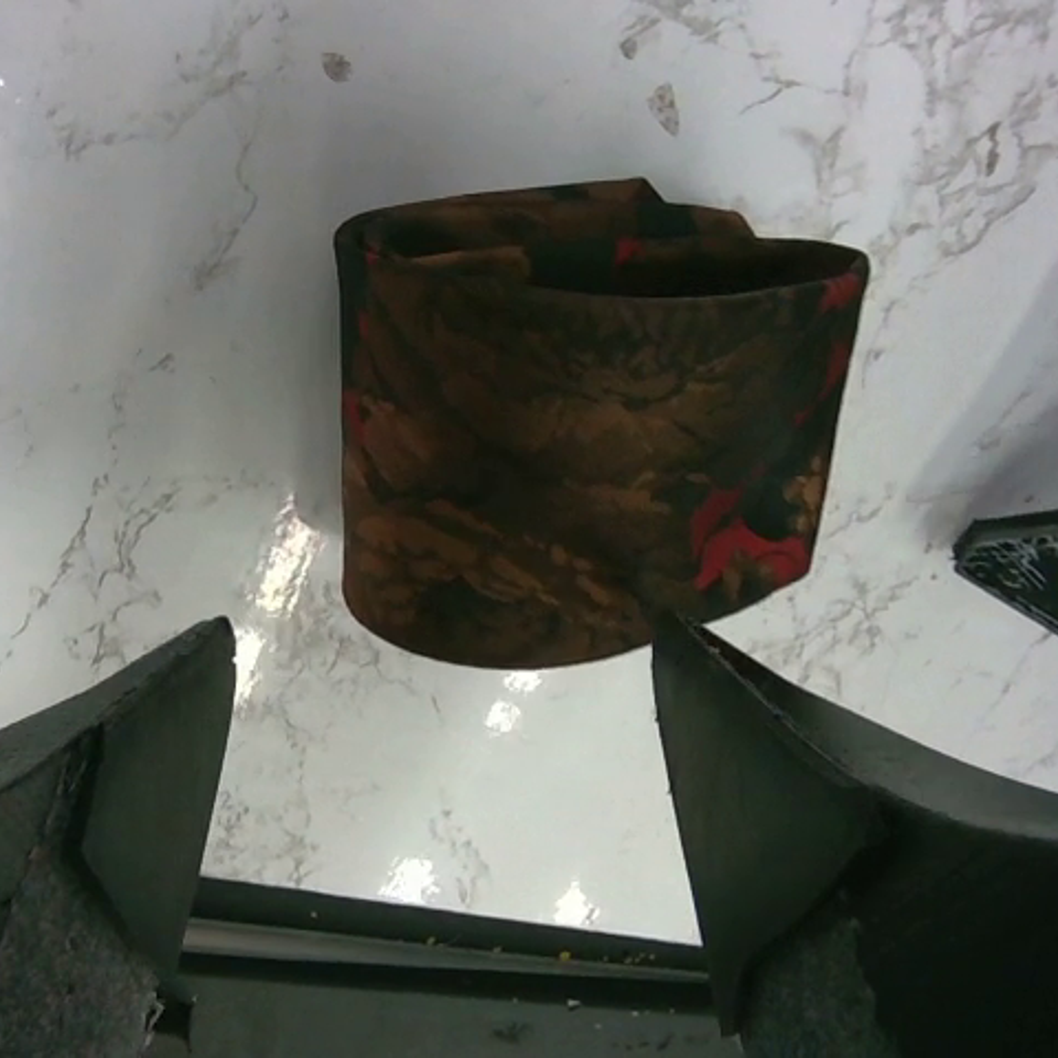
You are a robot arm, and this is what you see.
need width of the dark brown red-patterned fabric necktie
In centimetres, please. Probably around 9.3 cm.
